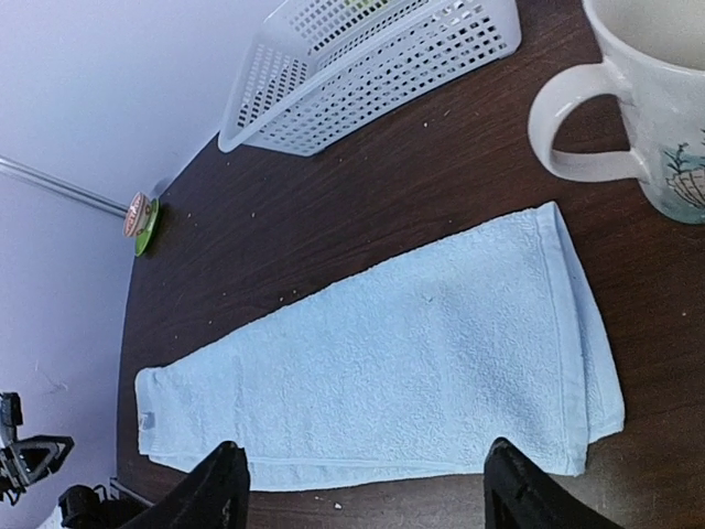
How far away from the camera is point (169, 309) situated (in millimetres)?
605

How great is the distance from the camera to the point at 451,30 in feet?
0.799

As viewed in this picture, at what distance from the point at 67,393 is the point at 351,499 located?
80.3 cm

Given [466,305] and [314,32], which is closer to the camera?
[466,305]

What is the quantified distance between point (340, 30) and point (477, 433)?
51.0 cm

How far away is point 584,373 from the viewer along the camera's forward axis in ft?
0.610

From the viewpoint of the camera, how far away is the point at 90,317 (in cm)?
78.0

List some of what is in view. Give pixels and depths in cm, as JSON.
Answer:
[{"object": "glazed mug", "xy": [650, 99], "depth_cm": 9.7}, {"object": "white perforated plastic basket", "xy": [362, 77], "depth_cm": 29.3}]

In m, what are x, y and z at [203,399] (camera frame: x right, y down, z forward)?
(-0.202, 0.179, 0.437)

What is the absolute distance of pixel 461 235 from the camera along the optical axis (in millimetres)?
259

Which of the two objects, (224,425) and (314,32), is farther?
(314,32)

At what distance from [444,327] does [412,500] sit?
13.1cm

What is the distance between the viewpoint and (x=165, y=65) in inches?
22.27

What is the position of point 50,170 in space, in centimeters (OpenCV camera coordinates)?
(-82.1, -24.5, 73.9)

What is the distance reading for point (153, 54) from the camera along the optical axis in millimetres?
539

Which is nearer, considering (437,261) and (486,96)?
(437,261)

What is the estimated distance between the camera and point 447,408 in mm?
238

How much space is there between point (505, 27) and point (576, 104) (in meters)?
0.190
